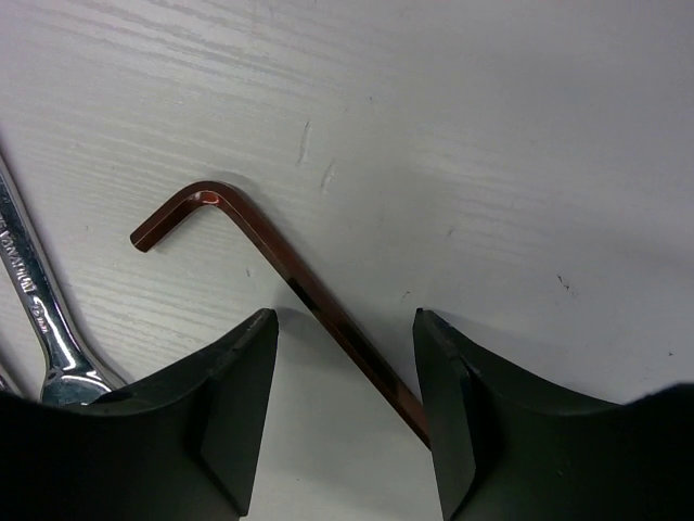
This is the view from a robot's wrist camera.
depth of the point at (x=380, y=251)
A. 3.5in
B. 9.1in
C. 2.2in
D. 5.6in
D
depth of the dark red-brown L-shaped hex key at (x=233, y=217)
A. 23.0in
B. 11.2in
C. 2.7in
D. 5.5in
D
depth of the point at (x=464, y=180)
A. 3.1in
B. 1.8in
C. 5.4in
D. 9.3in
C
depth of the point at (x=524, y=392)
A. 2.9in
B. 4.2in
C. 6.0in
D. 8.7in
A
